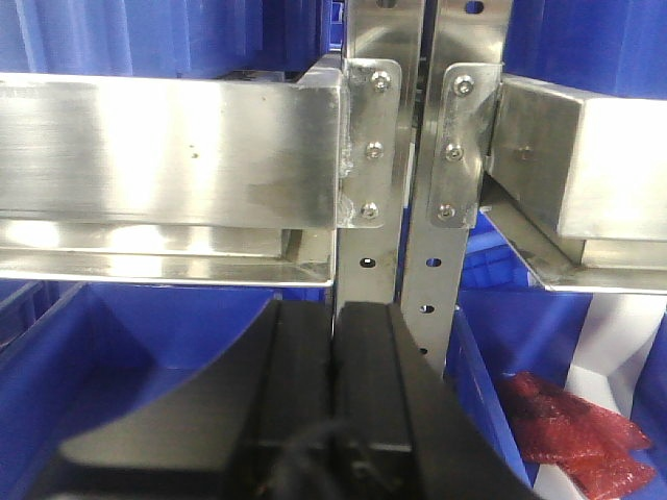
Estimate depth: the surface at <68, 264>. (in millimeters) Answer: 264 mm
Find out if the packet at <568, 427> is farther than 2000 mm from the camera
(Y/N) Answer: N
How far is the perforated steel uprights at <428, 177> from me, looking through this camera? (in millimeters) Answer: 386 mm
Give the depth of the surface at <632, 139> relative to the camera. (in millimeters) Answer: 236 mm
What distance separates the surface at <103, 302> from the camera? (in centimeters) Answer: 89.8 cm
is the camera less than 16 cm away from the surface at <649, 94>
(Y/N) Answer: N
